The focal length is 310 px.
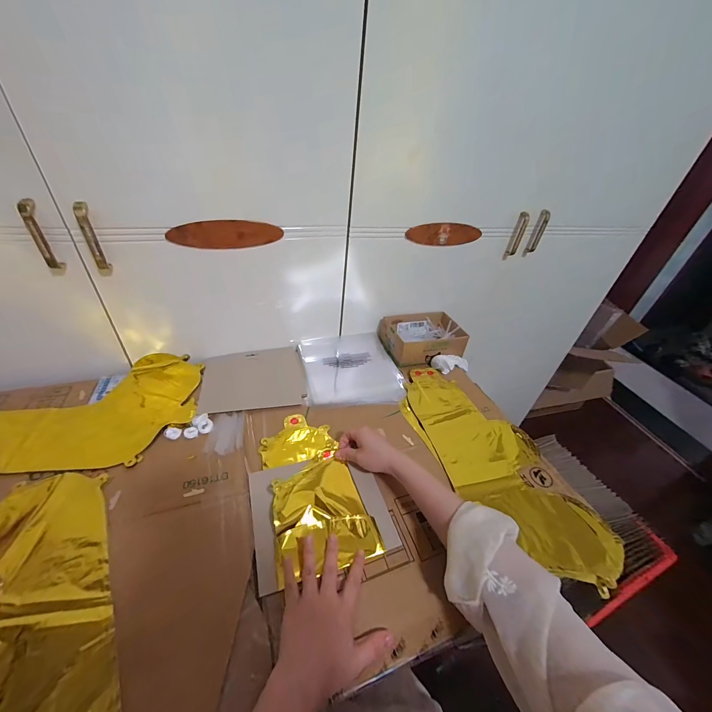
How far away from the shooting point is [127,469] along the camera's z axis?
480mm

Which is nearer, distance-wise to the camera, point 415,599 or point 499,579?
point 499,579

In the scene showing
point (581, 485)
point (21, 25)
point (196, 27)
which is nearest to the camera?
point (21, 25)

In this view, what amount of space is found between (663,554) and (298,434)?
0.94 m

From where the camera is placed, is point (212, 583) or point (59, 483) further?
point (59, 483)

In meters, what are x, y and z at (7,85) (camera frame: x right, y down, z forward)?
(-0.513, -0.398, 0.455)

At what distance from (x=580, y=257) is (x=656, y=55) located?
545 mm

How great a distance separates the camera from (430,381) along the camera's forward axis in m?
0.70

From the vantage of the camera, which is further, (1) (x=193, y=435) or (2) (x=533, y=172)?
(2) (x=533, y=172)

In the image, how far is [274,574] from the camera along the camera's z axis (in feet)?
1.30

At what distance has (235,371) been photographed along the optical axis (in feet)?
2.15

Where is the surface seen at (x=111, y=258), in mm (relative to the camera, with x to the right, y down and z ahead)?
(-412, -164, 521)

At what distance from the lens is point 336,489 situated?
0.48 metres

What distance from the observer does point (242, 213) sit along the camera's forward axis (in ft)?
2.20

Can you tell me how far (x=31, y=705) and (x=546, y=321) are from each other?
4.888 feet

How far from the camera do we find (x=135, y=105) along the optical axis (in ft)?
1.82

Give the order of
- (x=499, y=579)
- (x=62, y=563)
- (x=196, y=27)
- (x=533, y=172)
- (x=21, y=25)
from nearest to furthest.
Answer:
(x=499, y=579) → (x=62, y=563) → (x=21, y=25) → (x=196, y=27) → (x=533, y=172)

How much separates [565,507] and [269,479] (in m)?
0.48

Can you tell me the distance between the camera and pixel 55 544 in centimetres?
39.2

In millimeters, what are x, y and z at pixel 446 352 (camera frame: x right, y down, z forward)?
(224, -9, 766)

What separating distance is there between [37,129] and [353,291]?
593 millimetres

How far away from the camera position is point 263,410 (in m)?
0.59

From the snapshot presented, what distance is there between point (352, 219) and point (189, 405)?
1.587 feet
